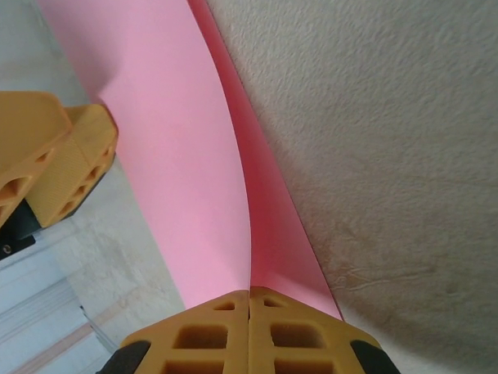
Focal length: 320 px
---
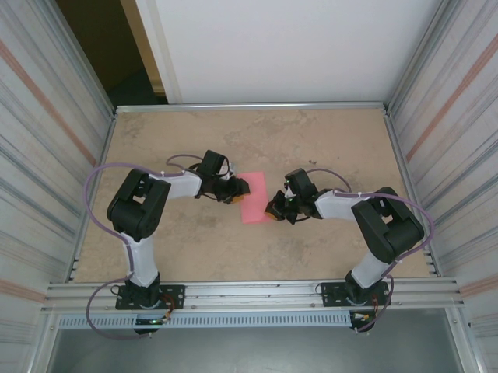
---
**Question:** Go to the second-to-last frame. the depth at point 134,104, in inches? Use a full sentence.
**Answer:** As far as I can tell, point 134,104 is 4.8 inches from the camera.

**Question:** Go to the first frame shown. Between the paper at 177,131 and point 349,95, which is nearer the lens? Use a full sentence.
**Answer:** The nearer to the camera, of point 349,95 and the paper at 177,131, is point 349,95.

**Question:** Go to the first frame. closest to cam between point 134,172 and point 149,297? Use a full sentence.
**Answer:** Of point 134,172 and point 149,297, the one in front from the camera's view is point 134,172.

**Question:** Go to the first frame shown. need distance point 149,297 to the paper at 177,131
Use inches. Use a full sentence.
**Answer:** The Euclidean distance from point 149,297 to the paper at 177,131 measures 6.4 inches.

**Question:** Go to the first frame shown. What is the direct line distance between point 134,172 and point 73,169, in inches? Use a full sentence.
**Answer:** As the crow flies, point 134,172 to point 73,169 is 1.0 inches.

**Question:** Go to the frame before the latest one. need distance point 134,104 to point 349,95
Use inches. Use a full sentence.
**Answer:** Measured in 3D, the distance from point 134,104 to point 349,95 is 3.5 inches.

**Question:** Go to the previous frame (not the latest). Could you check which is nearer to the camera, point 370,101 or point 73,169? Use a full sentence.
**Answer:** Comparing point 370,101 with point 73,169, the nearer to the camera is point 370,101.

